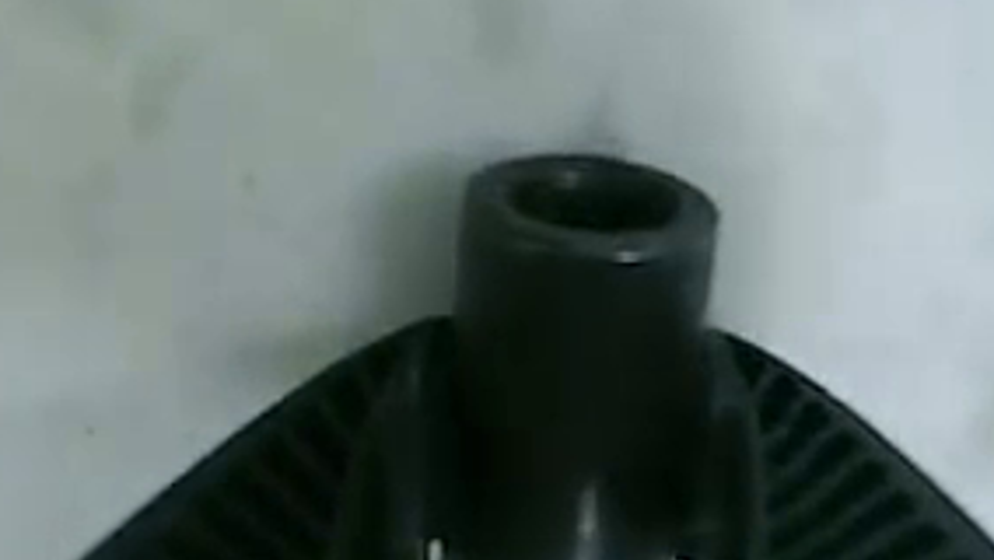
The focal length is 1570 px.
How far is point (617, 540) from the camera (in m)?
0.114
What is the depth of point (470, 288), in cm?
11.2
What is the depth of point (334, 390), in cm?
11.4
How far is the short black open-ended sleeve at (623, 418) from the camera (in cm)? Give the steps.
Actual size ≈ 1.8 cm
Edge pixels: (466, 410), (717, 423)
Size in the image = √((717 − 466)² + (423 − 410)²) = 251 px
Depth = focal length × actual size ÷ size in the image = 1570 × 1.8 ÷ 251 = 11.3 cm
